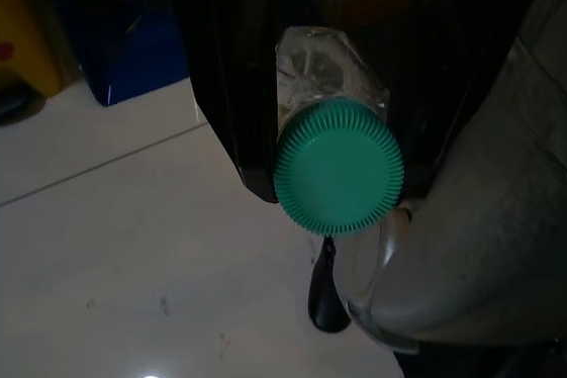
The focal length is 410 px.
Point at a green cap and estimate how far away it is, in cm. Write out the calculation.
Pixel: (339, 168)
Edge pixels: (275, 187), (398, 146)
Apparent span = √((398 − 275)² + (187 − 146)²) = 130 px
Physical span ≈ 2.8 cm
Depth = focal length × physical span ÷ apparent span = 410 × 2.8 ÷ 130 = 8.8 cm
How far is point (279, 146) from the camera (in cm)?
8.7
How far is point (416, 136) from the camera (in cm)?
8.4
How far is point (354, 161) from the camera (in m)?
0.088
